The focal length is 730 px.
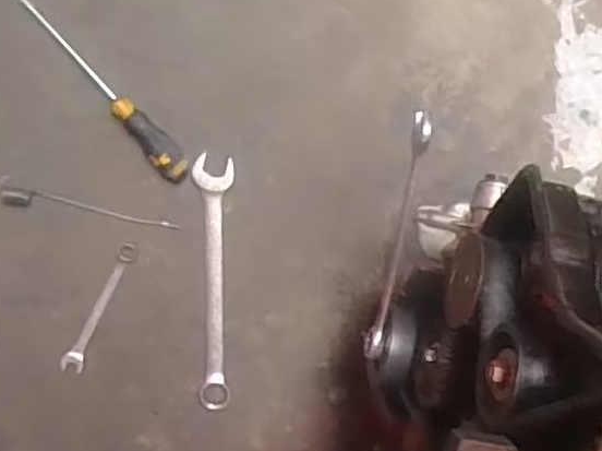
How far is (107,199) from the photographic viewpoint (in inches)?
31.18

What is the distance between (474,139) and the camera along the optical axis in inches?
32.13

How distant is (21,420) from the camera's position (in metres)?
0.837

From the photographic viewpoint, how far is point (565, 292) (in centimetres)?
41.6

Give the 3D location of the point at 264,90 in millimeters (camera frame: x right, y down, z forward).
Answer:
(-39, -145, 791)

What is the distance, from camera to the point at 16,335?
0.820 metres

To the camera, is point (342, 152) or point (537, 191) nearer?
point (537, 191)

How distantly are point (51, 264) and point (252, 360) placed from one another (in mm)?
248

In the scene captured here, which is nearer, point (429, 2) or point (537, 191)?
point (537, 191)

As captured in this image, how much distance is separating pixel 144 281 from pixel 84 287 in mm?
68

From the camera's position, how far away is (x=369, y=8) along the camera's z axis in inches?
31.14

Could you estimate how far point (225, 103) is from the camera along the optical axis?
2.590ft

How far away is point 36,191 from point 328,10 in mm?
371

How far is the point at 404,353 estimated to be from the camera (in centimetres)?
58.9

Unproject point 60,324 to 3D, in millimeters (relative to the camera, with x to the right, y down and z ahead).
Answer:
(-272, 112, 817)

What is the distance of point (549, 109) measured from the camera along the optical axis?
2.643ft

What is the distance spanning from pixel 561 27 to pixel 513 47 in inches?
2.10

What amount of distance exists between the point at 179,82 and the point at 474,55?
0.319m

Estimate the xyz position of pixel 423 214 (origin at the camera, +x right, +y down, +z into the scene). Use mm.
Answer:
(102, -9, 608)

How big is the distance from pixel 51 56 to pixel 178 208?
0.208m

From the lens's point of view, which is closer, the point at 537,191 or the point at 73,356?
the point at 537,191
